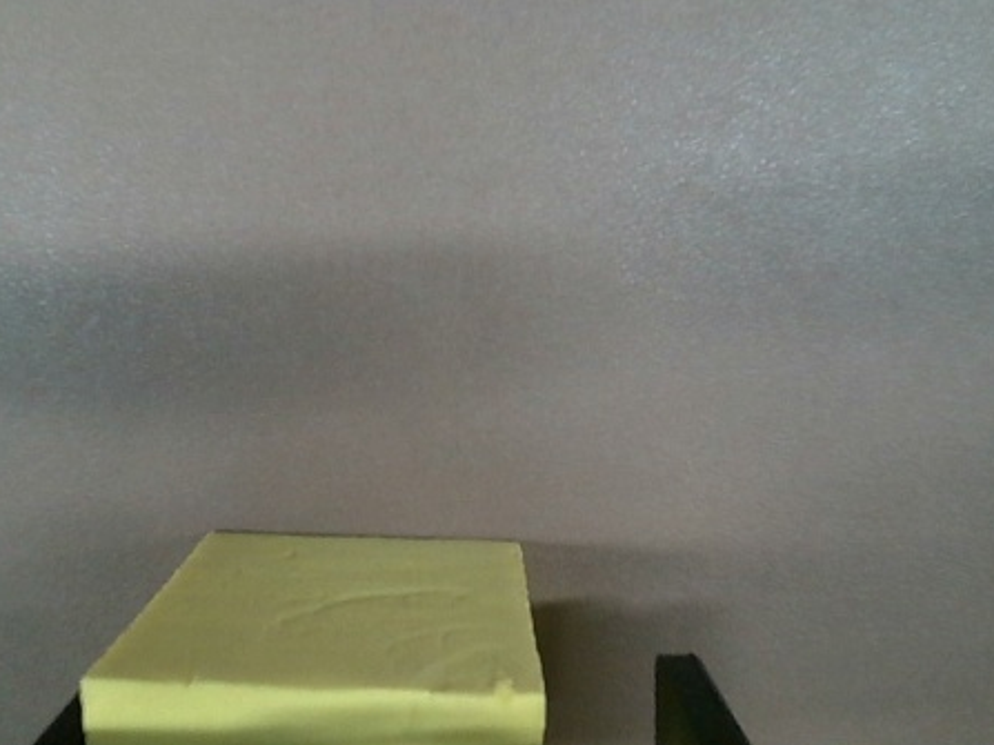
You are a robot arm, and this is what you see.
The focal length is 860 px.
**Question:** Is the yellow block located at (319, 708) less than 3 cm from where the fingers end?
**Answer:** Nope.

